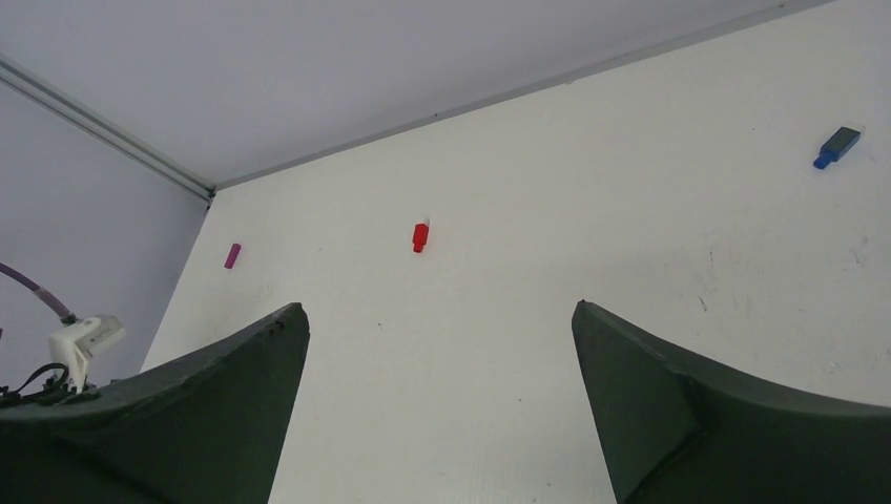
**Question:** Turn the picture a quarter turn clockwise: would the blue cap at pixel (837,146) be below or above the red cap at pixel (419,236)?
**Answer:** below

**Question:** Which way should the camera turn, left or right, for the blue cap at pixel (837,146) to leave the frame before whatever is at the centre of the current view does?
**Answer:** left

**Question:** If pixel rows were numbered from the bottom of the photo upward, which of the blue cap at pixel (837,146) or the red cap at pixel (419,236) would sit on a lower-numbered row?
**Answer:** the red cap

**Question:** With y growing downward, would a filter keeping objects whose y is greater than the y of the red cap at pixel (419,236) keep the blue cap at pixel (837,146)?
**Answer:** no

